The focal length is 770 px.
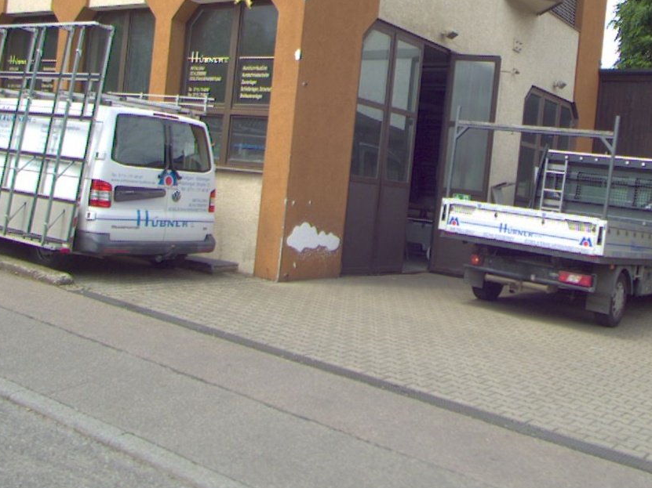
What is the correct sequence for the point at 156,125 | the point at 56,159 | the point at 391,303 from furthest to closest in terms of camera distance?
the point at 156,125
the point at 391,303
the point at 56,159

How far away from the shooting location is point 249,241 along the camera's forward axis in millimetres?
10536

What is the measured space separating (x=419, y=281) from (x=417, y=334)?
4.20 meters

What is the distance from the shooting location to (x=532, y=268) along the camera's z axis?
9.39 metres

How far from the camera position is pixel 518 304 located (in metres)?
10.6

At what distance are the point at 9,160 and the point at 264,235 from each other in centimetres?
315

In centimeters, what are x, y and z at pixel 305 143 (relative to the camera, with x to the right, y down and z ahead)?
(-25, -126, 1013)

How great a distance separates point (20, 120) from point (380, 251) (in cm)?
528

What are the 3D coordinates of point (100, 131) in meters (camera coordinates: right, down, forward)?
(-2.44, -1.19, 8.66)

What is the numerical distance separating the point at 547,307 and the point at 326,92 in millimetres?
4239

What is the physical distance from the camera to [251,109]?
10.8 metres

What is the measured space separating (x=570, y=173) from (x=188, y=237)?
5.91m

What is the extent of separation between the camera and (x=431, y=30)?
12.3 metres

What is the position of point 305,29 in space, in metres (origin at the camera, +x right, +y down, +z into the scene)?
(-0.25, -2.66, 9.88)

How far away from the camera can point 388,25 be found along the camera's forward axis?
448 inches

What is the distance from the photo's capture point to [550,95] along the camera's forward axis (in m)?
16.2

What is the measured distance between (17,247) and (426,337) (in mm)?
5919

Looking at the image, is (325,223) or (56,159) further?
(325,223)

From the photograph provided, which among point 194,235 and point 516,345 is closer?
point 516,345

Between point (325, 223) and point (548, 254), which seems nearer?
point (548, 254)

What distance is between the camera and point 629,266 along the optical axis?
958 cm

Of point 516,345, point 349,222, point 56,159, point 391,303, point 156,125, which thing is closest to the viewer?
point 516,345

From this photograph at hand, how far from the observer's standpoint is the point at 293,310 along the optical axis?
27.4 feet
